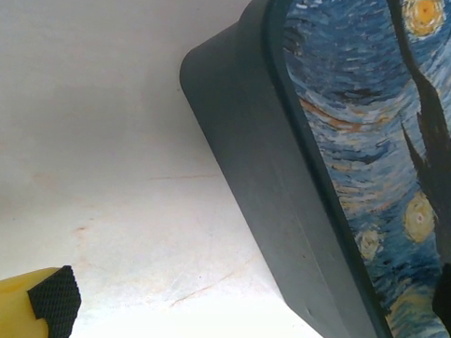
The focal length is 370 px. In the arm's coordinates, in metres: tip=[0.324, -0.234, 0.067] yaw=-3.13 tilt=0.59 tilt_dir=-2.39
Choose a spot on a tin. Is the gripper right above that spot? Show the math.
Tin: at (268, 197)
Where the gripper would land: (197, 234)
Offset right in the image ≈ 0.008 m
Offset up in the image ≈ 0.021 m
Image right, in the arm's axes = (cos(yaw), sin(yaw)) = (cos(-3.13), sin(-3.13)) = (-1.000, -0.012)
Image up, in the arm's axes = (-sin(yaw), cos(yaw)) = (0.012, -1.000)
Move = offset right * image right + offset up * image up = 0.008 * (-1.000, -0.012) + 0.021 * (0.012, -1.000) = (-0.008, -0.021) m
New position = tip + move = (0.324, -0.234) + (-0.008, -0.021) = (0.316, -0.255) m
Length of the move = sqrt((-0.008)^2 + (-0.021)^2) = 0.022 m
Lined up (within 0.02 m)? 0.022 >= 0.02, so no
